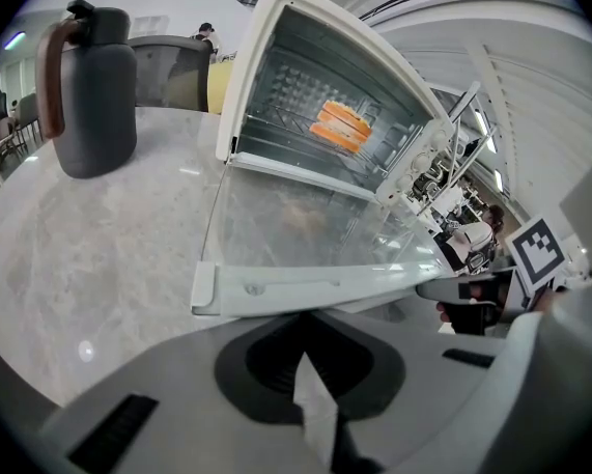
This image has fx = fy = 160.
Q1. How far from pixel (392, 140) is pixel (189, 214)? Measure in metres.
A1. 0.419 metres

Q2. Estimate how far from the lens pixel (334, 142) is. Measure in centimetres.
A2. 26.7 centimetres

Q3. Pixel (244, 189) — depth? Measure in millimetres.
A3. 219 millimetres

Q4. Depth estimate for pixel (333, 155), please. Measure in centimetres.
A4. 30.3 centimetres

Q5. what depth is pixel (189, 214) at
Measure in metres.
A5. 0.157 metres

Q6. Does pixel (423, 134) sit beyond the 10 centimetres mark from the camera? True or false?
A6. true

